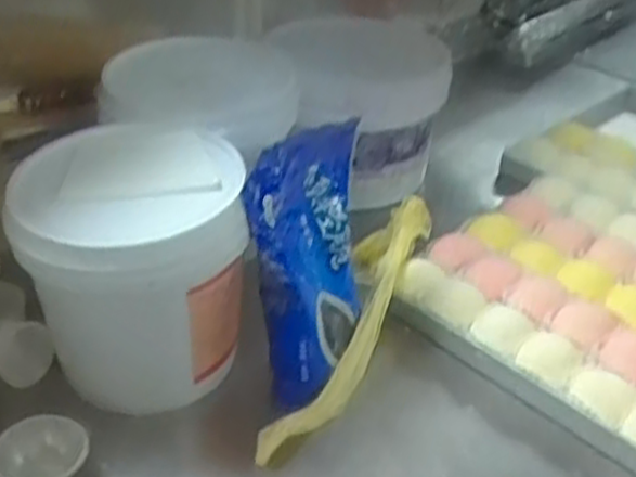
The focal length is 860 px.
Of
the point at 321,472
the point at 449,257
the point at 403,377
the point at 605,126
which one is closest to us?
the point at 321,472

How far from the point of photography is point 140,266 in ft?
2.037

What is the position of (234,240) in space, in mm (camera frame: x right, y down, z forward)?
(-64, 1, 662)

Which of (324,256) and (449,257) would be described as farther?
(449,257)

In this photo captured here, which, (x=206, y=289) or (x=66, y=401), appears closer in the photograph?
(x=206, y=289)

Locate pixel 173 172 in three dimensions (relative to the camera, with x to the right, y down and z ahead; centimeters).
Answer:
(-11.5, -5.2, 68.5)

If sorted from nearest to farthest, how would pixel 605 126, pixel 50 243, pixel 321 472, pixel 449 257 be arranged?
1. pixel 50 243
2. pixel 321 472
3. pixel 449 257
4. pixel 605 126

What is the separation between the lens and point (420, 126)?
1.006m

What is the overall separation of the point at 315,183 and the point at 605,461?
1.079ft

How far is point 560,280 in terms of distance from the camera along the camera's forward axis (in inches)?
33.92

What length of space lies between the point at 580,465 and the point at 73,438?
41.3cm

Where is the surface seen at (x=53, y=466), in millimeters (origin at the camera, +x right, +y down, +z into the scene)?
(-208, 179, 670)

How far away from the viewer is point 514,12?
1.013 metres

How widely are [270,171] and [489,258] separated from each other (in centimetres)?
30.0

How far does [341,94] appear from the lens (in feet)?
3.001

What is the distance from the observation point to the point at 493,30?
1.071 m

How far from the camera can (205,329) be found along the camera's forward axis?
691 millimetres

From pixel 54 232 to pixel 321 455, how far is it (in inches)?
10.94

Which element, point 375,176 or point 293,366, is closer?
point 293,366

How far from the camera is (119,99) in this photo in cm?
78.3

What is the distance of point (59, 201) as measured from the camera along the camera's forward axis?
0.645 metres

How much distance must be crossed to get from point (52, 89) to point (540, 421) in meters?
0.627

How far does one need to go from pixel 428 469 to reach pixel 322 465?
0.085m
